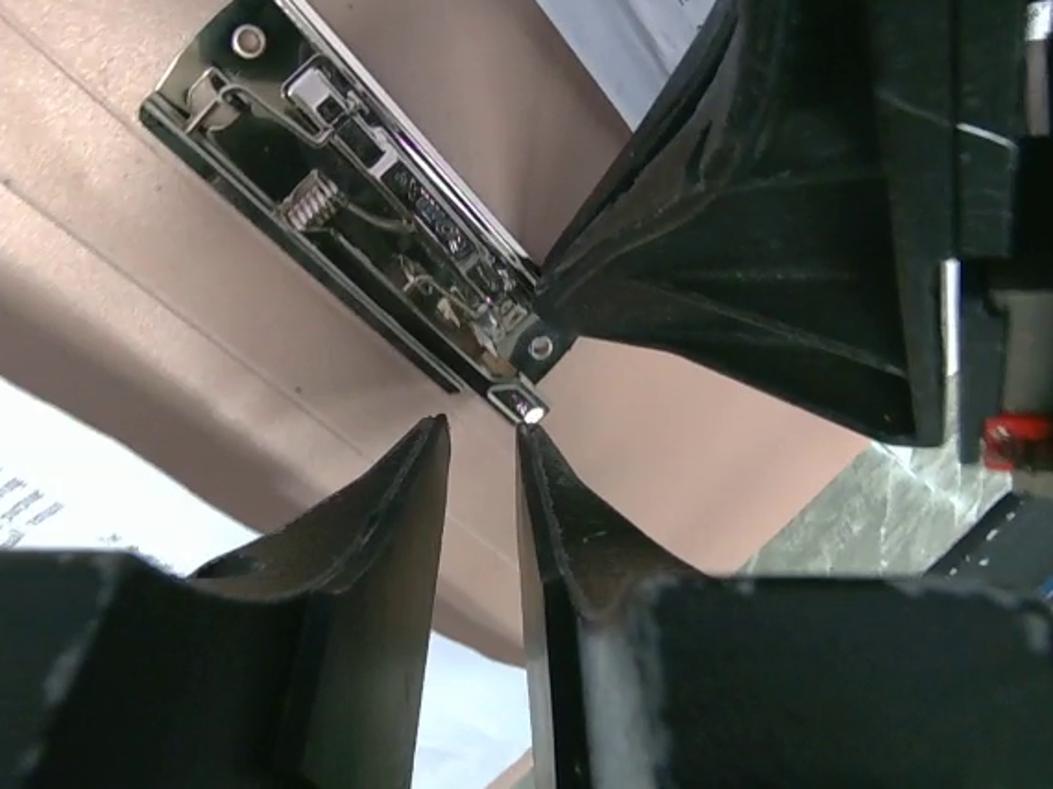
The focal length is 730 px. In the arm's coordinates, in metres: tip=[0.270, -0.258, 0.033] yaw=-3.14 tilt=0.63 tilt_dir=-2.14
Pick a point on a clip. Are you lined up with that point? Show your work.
Clip: at (353, 207)
Going straight down, the gripper lands at: (450, 398)
Gap right in the picture ≈ -0.019 m
Gap up in the picture ≈ 0.045 m
Picture right, in the arm's axes = (cos(yaw), sin(yaw)) = (cos(-3.14), sin(-3.14)) = (-1.000, -0.002)
Picture up, in the arm's axes = (-sin(yaw), cos(yaw)) = (0.002, -1.000)
Move = gap right × picture right + gap up × picture up = -0.019 × (-1.000, -0.002) + 0.045 × (0.002, -1.000) = (0.019, -0.045) m
Goal = tip + move = (0.270, -0.258) + (0.019, -0.045) = (0.289, -0.303) m
Distance to move = √(0.019² + (-0.045)²) = 0.049 m
Lined up (within 0.02 m)? 0.049 ≥ 0.02, so no
